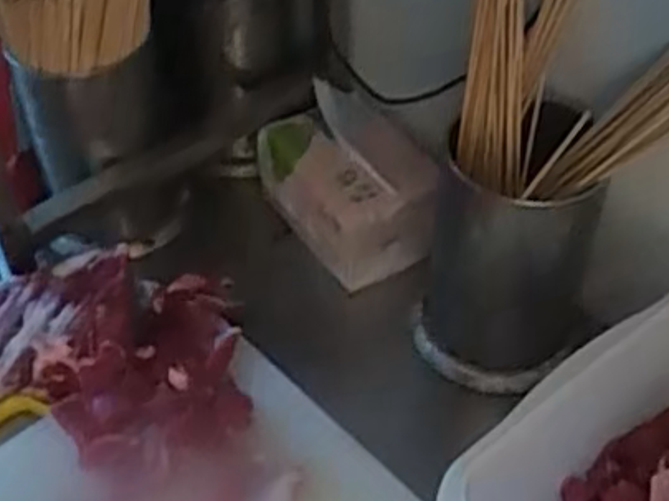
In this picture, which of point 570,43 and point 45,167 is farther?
point 45,167

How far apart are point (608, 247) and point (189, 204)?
0.311 m

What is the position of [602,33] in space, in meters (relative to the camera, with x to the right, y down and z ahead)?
(0.148, -0.120, 0.554)

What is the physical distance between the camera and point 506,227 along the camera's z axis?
56.8 cm

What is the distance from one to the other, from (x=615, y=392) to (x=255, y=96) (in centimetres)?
35.2

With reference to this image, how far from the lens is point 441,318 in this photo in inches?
26.83

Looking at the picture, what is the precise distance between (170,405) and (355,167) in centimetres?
19.8

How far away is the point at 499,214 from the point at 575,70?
9.5 centimetres

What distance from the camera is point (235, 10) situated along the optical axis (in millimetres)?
706

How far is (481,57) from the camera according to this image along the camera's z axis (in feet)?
1.858

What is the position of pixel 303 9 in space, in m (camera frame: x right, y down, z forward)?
(-0.023, -0.174, 0.721)

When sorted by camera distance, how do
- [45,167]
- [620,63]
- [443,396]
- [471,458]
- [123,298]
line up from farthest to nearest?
1. [443,396]
2. [45,167]
3. [123,298]
4. [620,63]
5. [471,458]

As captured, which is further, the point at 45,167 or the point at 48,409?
the point at 45,167

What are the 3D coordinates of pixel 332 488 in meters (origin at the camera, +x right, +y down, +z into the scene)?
(-0.001, 0.141, 0.595)

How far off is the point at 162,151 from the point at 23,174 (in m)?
0.122

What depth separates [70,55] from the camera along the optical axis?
63.0 cm

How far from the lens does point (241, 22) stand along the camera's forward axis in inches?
28.38

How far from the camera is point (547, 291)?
656 mm

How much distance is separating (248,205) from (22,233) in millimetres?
182

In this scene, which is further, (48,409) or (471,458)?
(48,409)

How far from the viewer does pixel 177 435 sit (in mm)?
607

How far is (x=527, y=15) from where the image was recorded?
56.5 cm

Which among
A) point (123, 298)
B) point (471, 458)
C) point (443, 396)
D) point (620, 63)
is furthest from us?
point (443, 396)
